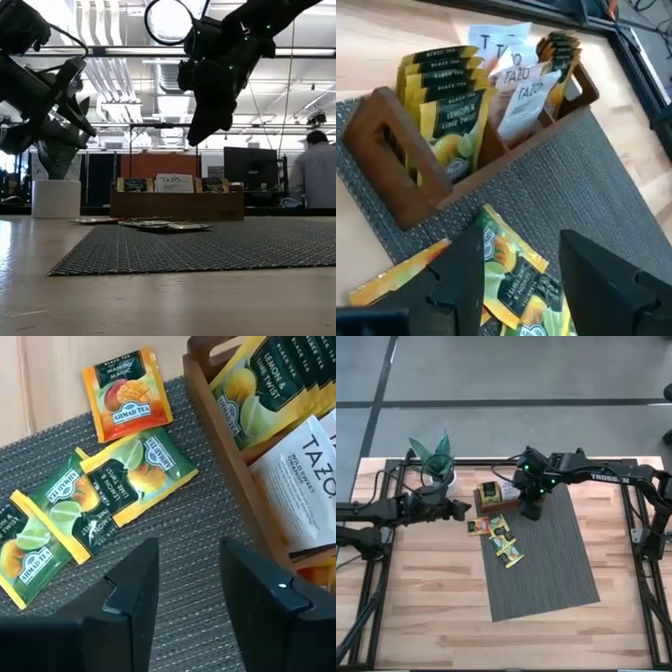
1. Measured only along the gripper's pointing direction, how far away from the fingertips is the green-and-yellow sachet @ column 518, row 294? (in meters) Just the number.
0.116
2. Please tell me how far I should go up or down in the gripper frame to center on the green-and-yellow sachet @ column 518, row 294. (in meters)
down: 0.112
